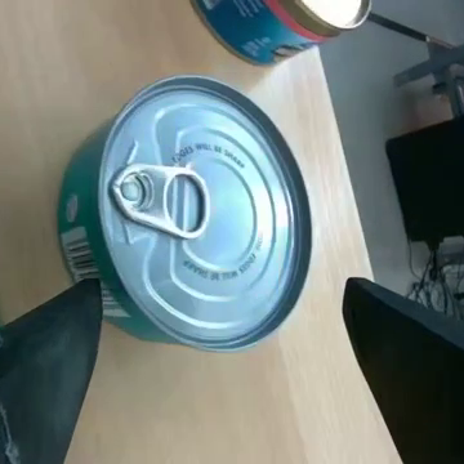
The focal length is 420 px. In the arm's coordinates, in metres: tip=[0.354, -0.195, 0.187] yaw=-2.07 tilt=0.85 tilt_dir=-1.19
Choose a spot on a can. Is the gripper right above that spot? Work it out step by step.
Can: pixel (186, 210)
Where the gripper would land: (200, 303)
Error right in the picture ≈ -0.005 m
Error up in the picture ≈ 0.027 m
Picture right, in the arm's axes = (cos(yaw), sin(yaw)) = (cos(-2.07), sin(-2.07)) = (-0.479, -0.878)
Picture up, in the arm's axes = (-sin(yaw), cos(yaw)) = (0.878, -0.479)
Move = error right · picture right + error up · picture up = -0.005 · (-0.479, -0.878) + 0.027 · (0.878, -0.479) = (0.026, -0.009) m
Target = tip + move = (0.354, -0.195) + (0.026, -0.009) = (0.380, -0.204) m
Distance to move = √(0.026² + (-0.009)²) = 0.028 m
Lined up (within 0.02 m)? 0.028 ≥ 0.02, so no
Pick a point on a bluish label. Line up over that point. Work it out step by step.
Bluish label: pixel (242, 19)
Where the gripper would land: (200, 303)
Error right in the picture ≈ 0.029 m
Error up in the picture ≈ 0.118 m
Picture right, in the arm's axes = (cos(yaw), sin(yaw)) = (cos(-2.07), sin(-2.07)) = (-0.479, -0.878)
Picture up, in the arm's axes = (-sin(yaw), cos(yaw)) = (0.878, -0.479)
Move = error right · picture right + error up · picture up = 0.029 · (-0.479, -0.878) + 0.118 · (0.878, -0.479) = (0.090, -0.082) m
Target = tip + move = (0.354, -0.195) + (0.090, -0.082) = (0.444, -0.277) m
Distance to move = √(0.090² + (-0.082)²) = 0.122 m
Lined up before the move (within 0.02 m)? 0.122 ≥ 0.02, so no
